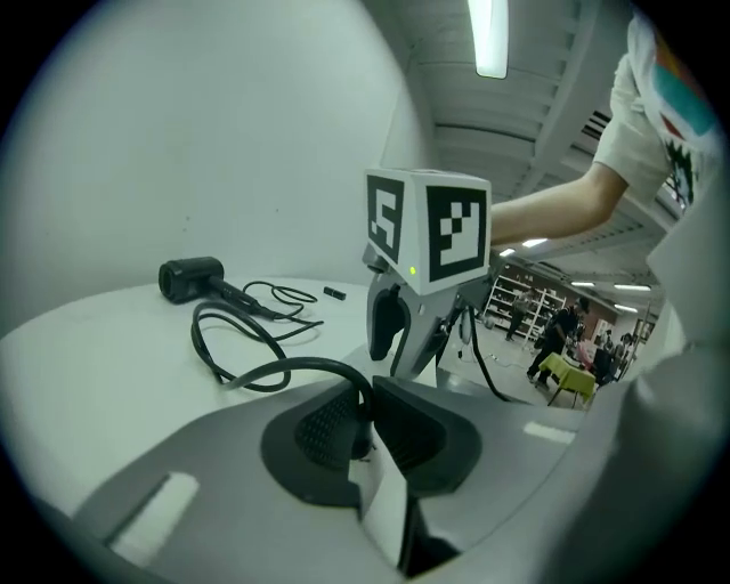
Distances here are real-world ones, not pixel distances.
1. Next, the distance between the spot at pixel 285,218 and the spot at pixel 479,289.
Approximately 0.572 meters
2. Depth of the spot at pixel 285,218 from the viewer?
Approximately 0.510 meters
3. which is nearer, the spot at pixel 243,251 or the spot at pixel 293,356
The spot at pixel 293,356
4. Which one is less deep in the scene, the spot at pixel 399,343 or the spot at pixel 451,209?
The spot at pixel 451,209
